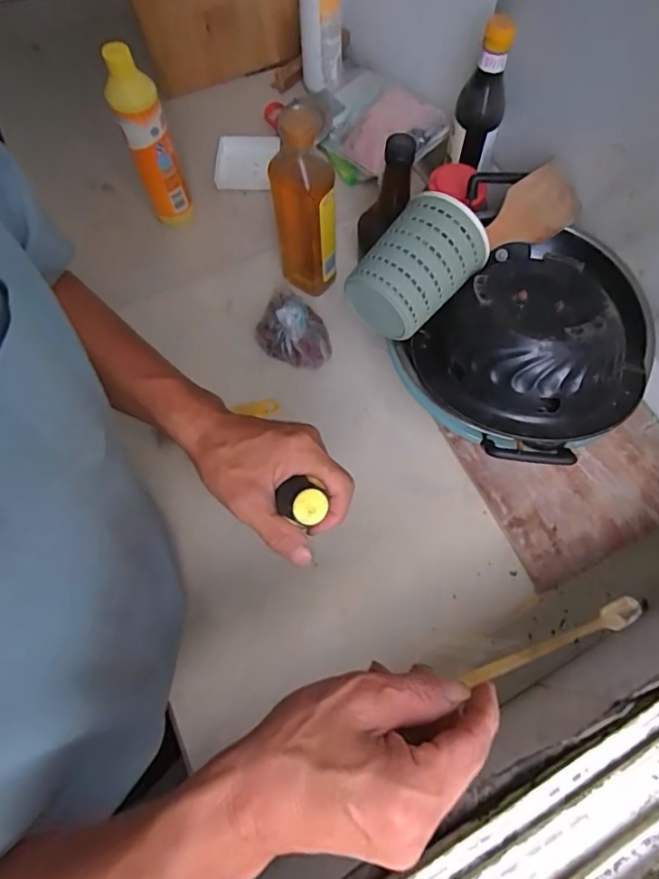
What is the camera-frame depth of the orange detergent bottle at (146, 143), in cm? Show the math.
Edges: (108, 42), (185, 219)
Physical size parallel to the image plane: about 23.7 cm
Apparent size = sqrt((185 - 108)^2 + (219 - 42)^2) = 193 px
Focal length: about 540 px
Distance from the camera = focal length * physical size / apparent size = 540 * 23.7 / 193 = 66.3 cm
